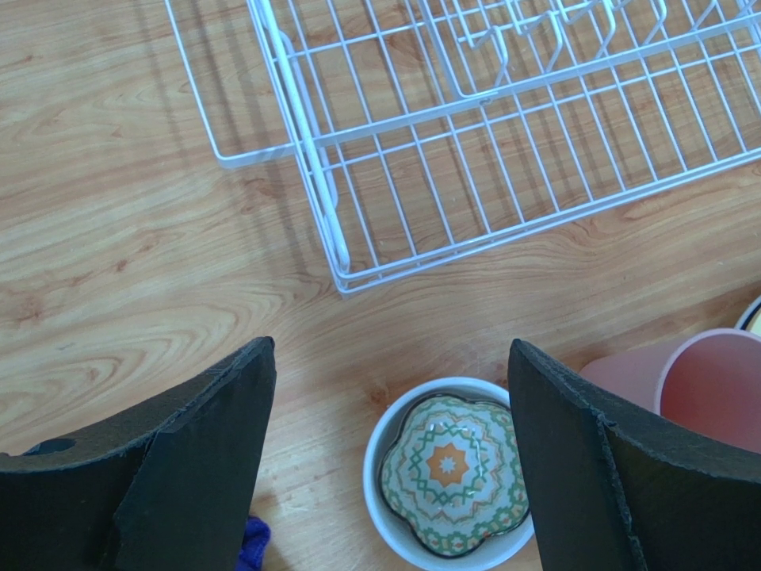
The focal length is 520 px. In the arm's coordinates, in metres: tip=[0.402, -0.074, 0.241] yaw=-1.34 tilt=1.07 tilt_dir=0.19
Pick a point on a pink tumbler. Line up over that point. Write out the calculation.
Pink tumbler: pixel (716, 379)
Going straight down, the gripper lands at: (368, 375)
Offset right in the picture: about 0.204 m
Offset up in the picture: about -0.003 m
Picture right, in the arm's axes = (cos(yaw), sin(yaw)) = (cos(-1.34), sin(-1.34)) = (0.229, -0.973)
Picture up, in the arm's axes = (-sin(yaw), cos(yaw)) = (0.973, 0.229)
Move = offset right * picture right + offset up * picture up = 0.204 * (0.229, -0.973) + (-0.003) * (0.973, 0.229) = (0.044, -0.199) m
Target = tip + move = (0.402, -0.074) + (0.044, -0.199) = (0.446, -0.273) m
Length of the move = sqrt(0.044^2 + (-0.199)^2) = 0.204 m
Already lined up (within 0.02 m)? 0.204 >= 0.02, so no
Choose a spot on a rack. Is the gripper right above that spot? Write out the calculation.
Rack: pixel (557, 108)
Going straight down, the gripper lands at: (368, 375)
Offset right in the picture: about 0.146 m
Offset up in the picture: about 0.211 m
Picture right, in the arm's axes = (cos(yaw), sin(yaw)) = (cos(-1.34), sin(-1.34)) = (0.229, -0.973)
Picture up, in the arm's axes = (-sin(yaw), cos(yaw)) = (0.973, 0.229)
Move = offset right * picture right + offset up * picture up = 0.146 * (0.229, -0.973) + 0.211 * (0.973, 0.229) = (0.239, -0.094) m
Target = tip + move = (0.402, -0.074) + (0.239, -0.094) = (0.641, -0.168) m
Length of the move = sqrt(0.239^2 + (-0.094)^2) = 0.257 m
Lined up (within 0.02 m)? 0.257 >= 0.02, so no
